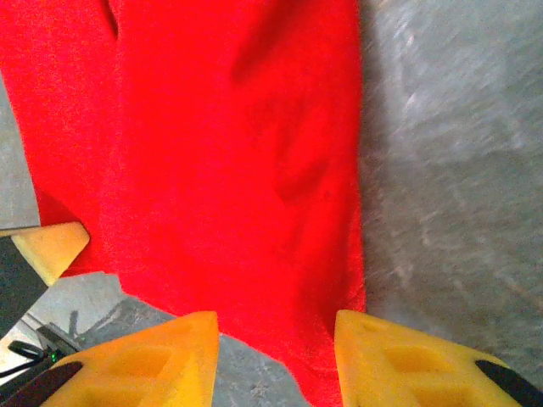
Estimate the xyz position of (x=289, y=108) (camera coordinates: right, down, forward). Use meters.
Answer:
(0.004, -0.025, 0.090)

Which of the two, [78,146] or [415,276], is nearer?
[415,276]

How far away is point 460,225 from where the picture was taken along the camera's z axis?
79mm

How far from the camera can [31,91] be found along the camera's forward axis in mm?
183

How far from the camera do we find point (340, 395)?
11.4cm

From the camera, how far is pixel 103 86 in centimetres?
15.0

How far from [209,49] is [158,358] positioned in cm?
8.1

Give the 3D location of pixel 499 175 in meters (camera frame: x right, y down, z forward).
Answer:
(0.049, -0.005, 0.072)

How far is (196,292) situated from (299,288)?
5.6 centimetres

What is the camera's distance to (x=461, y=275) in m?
0.083

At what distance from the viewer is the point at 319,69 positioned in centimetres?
8.3

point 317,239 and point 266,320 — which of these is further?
point 266,320

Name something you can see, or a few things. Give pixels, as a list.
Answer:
- red t-shirt (229, 152)

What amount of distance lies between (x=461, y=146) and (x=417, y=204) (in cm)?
1.8

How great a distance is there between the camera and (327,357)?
11.2 centimetres

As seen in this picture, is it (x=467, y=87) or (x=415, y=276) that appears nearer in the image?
(x=467, y=87)

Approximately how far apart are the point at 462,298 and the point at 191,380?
68 millimetres

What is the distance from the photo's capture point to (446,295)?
0.285 ft
